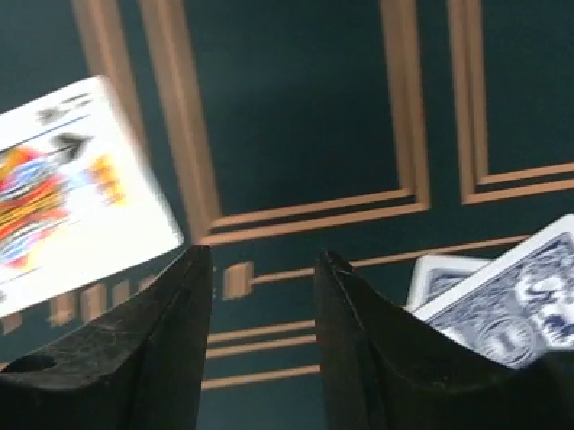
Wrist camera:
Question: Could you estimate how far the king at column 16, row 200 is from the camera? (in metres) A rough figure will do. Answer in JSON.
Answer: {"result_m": 0.19}

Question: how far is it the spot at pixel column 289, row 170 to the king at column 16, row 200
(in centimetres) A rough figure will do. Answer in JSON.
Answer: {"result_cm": 9}

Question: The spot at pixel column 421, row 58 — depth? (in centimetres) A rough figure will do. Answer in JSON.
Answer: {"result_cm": 18}

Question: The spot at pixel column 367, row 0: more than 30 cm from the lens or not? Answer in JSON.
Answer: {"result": false}

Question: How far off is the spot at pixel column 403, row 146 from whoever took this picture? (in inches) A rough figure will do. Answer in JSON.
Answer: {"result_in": 7}

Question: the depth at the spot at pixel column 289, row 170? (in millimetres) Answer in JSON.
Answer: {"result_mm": 189}

